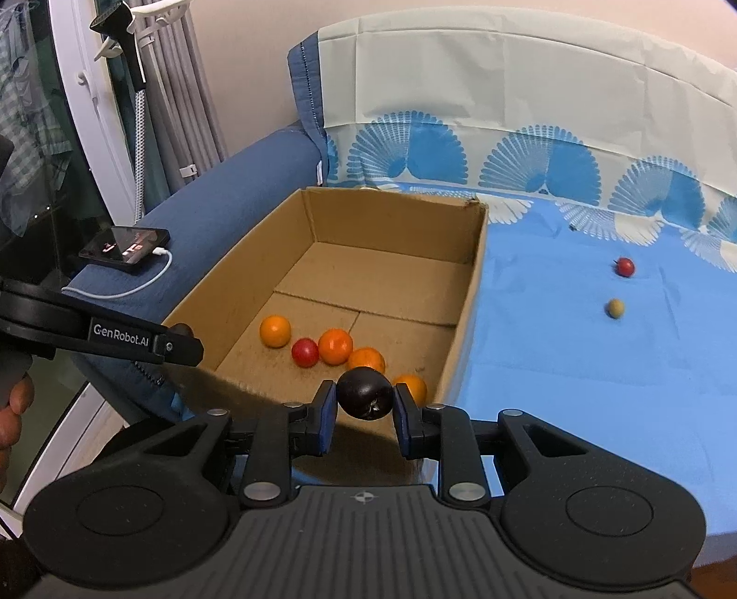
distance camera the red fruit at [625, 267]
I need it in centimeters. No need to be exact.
around 46 centimeters
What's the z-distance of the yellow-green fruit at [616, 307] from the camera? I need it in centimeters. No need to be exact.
around 41 centimeters
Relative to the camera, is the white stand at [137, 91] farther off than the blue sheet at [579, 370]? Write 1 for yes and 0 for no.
1
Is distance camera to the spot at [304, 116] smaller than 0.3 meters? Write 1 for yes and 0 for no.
0
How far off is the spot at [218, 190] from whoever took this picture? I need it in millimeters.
around 527 millimeters
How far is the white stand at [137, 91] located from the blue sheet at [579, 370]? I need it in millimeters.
around 1039 millimeters
